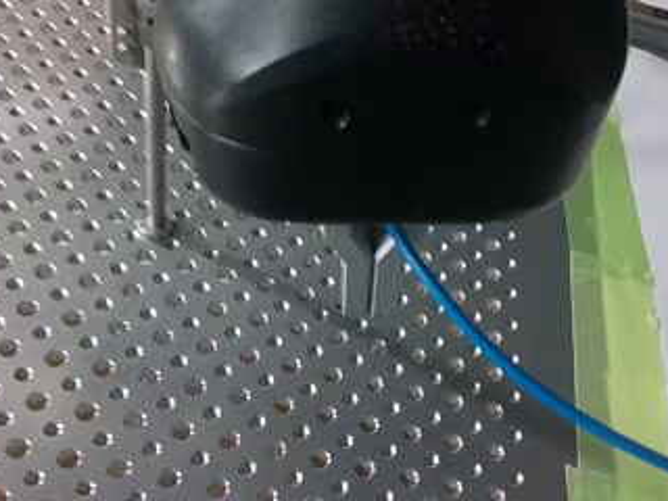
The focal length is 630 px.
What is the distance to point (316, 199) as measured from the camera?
88 millimetres

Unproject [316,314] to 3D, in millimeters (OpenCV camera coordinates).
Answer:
(-9, 31, 312)

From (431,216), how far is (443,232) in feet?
0.884

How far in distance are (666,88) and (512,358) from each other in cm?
27.9

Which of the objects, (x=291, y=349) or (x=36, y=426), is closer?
(x=36, y=426)

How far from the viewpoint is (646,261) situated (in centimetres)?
37.6

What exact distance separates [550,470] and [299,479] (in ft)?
0.382

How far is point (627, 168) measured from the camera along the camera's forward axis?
42.1 centimetres

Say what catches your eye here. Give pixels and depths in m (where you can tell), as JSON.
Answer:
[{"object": "post", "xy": [155, 147], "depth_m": 0.270}, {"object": "blue cable", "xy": [458, 312]}]

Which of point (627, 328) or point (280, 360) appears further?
point (627, 328)

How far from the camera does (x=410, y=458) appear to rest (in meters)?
0.279

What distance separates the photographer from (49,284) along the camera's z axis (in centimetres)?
28.8

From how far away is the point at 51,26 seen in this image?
380mm

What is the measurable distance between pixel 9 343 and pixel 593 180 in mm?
344

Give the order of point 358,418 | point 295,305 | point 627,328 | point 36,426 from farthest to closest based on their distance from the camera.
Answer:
point 627,328 > point 295,305 > point 358,418 > point 36,426

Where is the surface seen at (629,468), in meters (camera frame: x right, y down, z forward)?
(0.138, 0.102, 0.297)

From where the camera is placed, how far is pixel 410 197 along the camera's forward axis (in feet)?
0.289

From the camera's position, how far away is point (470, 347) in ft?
1.044
